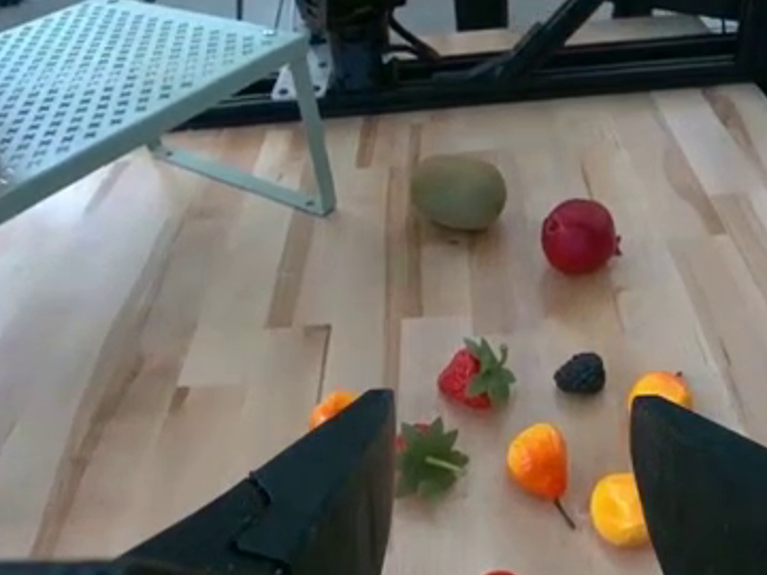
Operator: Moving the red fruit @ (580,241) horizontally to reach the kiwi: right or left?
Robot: Left
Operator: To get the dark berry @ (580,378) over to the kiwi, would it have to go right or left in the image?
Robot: Left
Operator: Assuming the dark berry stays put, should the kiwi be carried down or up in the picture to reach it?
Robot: Down
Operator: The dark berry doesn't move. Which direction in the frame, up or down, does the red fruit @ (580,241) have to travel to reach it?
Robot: Down
